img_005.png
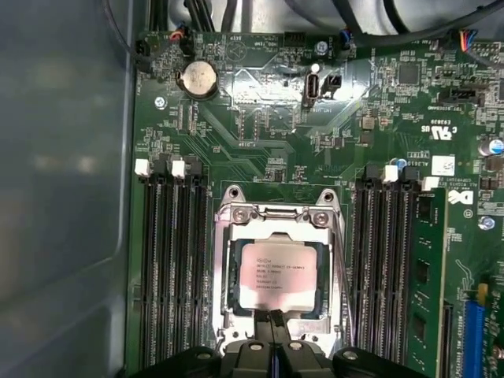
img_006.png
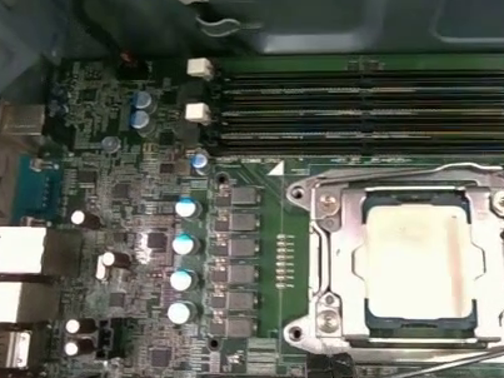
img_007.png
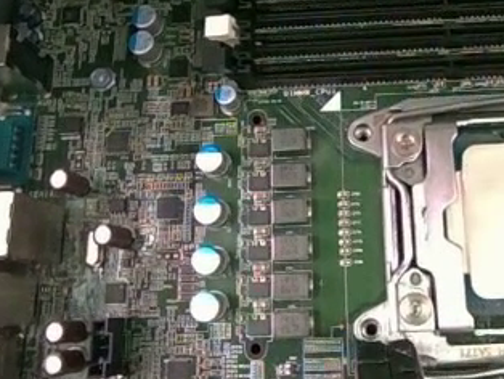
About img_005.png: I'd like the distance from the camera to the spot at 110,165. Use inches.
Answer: 7 inches.
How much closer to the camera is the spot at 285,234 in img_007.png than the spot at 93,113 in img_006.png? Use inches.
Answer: 2 inches.
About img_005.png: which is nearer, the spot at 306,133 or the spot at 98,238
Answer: The spot at 98,238.
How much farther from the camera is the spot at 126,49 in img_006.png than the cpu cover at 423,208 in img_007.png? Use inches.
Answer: 2 inches.
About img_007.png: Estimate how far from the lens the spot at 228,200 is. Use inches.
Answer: 8 inches.
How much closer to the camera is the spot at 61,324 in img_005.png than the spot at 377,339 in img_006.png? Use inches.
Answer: 2 inches.
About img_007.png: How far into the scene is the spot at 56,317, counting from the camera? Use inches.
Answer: 8 inches.
